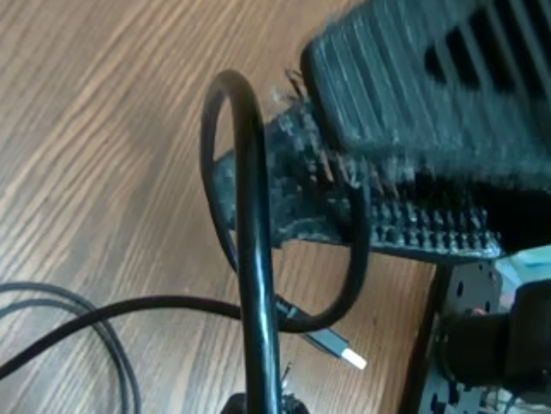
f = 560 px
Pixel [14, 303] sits 35 cm from the camera.
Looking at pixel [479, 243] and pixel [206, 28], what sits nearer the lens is pixel [479, 243].
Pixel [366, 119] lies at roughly 7 cm from the camera.
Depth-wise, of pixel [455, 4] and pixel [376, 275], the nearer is pixel [455, 4].
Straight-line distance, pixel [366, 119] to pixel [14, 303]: 34 cm.
